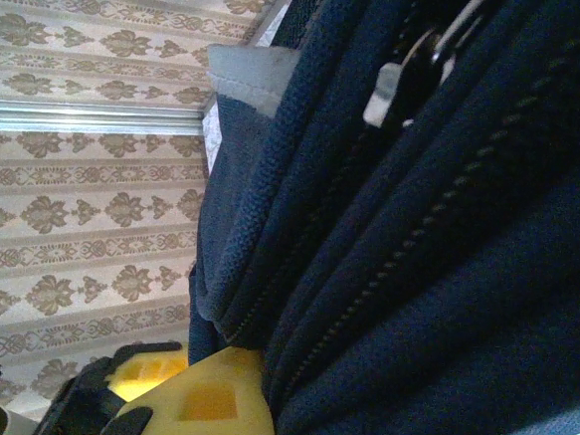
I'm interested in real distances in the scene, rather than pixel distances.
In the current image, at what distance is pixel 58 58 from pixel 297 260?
0.66 metres

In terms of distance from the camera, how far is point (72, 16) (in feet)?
1.62

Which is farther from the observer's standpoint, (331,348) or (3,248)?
(3,248)

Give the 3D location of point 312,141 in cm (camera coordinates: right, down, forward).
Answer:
(0.4, -1.3, 6.4)

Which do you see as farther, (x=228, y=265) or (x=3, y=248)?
(x=3, y=248)

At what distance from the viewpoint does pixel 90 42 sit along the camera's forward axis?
1.801 feet

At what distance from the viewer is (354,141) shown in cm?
6.3

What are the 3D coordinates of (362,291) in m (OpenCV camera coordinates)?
(0.011, 0.011, 0.060)

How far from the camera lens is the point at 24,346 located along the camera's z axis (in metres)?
0.63

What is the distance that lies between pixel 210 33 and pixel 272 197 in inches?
23.11

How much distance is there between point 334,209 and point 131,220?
2.459 ft

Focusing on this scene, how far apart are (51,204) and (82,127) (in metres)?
0.16

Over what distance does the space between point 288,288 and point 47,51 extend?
2.127 feet

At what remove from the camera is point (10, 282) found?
2.084 feet

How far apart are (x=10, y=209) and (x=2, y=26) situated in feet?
1.01

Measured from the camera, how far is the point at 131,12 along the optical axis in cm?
50.4

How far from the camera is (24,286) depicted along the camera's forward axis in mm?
644

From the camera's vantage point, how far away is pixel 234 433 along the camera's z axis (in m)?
0.06

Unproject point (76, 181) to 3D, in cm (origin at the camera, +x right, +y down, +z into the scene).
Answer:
(-40.0, -6.7, 71.4)

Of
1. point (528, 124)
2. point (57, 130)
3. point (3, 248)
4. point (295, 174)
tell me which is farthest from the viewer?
point (57, 130)

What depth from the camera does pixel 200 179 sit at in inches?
32.76

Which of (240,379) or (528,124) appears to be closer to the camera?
(528,124)

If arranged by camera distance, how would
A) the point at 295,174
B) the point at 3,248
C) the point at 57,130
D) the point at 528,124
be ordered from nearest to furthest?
the point at 528,124
the point at 295,174
the point at 3,248
the point at 57,130
